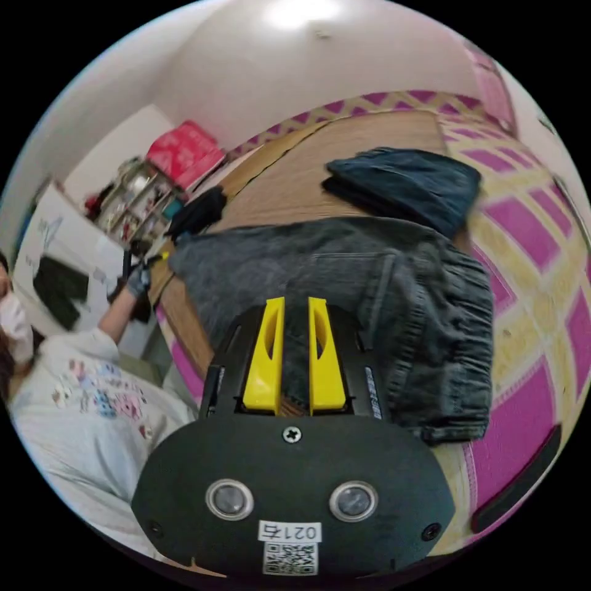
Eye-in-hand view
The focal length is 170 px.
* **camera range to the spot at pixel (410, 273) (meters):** 0.18
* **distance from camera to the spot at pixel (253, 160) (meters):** 1.12
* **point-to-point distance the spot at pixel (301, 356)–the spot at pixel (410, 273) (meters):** 0.16
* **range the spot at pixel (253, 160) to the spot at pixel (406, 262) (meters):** 1.51
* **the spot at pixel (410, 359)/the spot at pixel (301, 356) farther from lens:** spot at pixel (301, 356)
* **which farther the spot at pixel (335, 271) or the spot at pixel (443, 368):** spot at pixel (335, 271)
